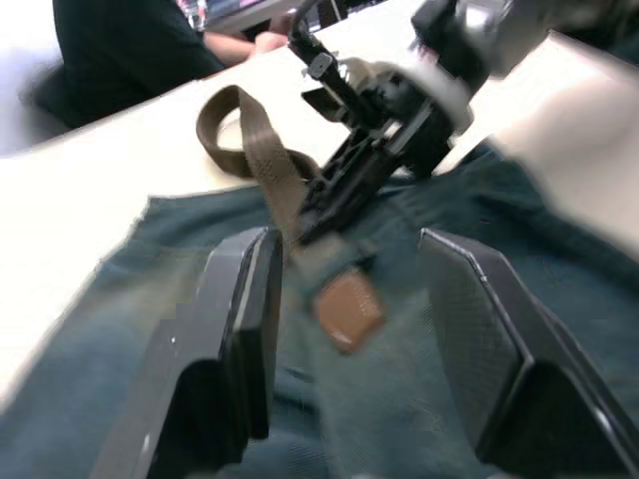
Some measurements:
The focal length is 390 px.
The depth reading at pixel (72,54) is 79.1 centimetres.
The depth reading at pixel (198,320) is 6.1 centimetres.
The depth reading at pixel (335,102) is 23.1 centimetres.
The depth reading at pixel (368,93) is 21.5 centimetres.
